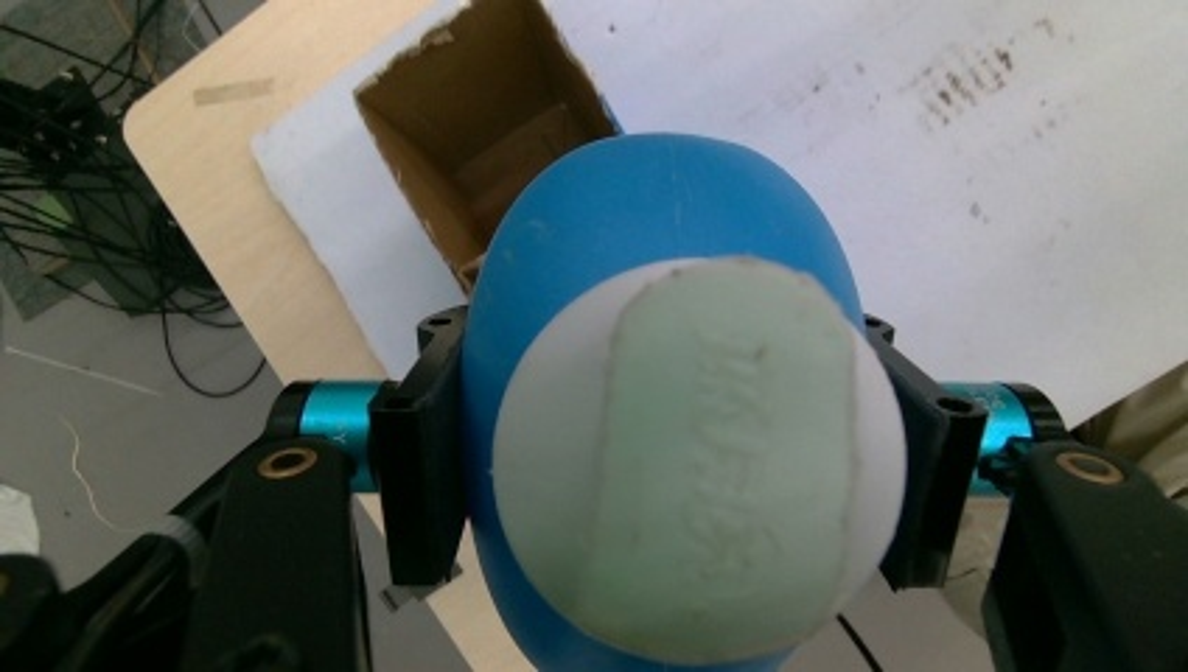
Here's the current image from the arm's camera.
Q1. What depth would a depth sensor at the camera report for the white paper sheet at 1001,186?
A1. 412 millimeters

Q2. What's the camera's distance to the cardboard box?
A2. 364 millimeters

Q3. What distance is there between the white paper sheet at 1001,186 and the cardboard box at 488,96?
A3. 347 millimeters

